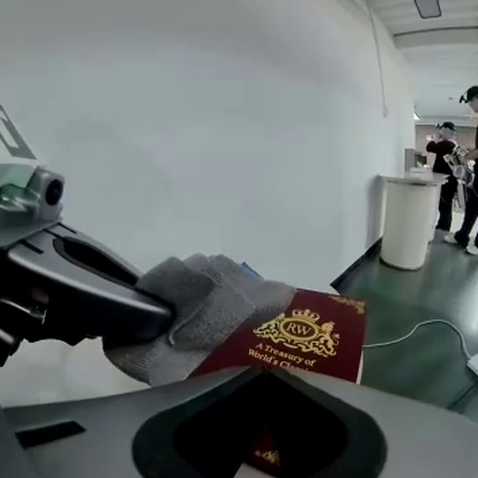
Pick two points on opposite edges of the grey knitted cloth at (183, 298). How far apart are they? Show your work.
Real span ≈ 7.2 cm
Edge pixels: (160, 264), (217, 347)
Span in the image = sqrt((217 - 160)^2 + (347 - 264)^2) = 101 px
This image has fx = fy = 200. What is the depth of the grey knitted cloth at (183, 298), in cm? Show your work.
Depth = focal length * real span / span in the image = 200 * 7.2 / 101 = 14.3 cm
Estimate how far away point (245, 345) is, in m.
0.221
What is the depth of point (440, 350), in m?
0.841
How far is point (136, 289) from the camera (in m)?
0.124
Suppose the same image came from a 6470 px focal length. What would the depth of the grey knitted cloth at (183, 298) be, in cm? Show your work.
Depth = focal length * real span / span in the image = 6470 * 7.2 / 101 = 461.2 cm
